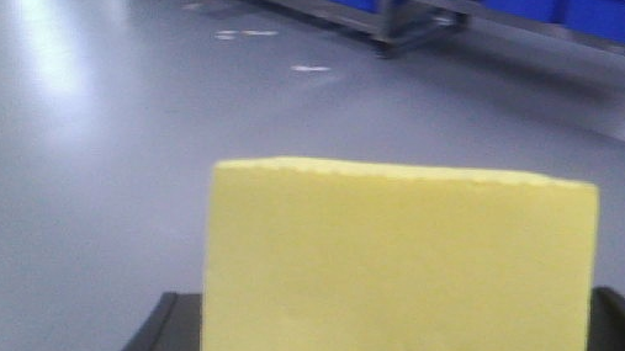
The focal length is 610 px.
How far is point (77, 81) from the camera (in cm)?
261.8
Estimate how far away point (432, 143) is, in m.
2.257
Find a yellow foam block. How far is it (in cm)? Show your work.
Location: (392, 323)
Endpoints: (202, 315), (585, 340)
Size in the image = √((585 - 202)² + (340 - 315)²) = 384 px
Physical size ≈ 5.8 cm
Distance from the camera = focal length × physical size / size in the image = 610 × 5.8 / 384 = 9.2 cm
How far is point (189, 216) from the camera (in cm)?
182.3
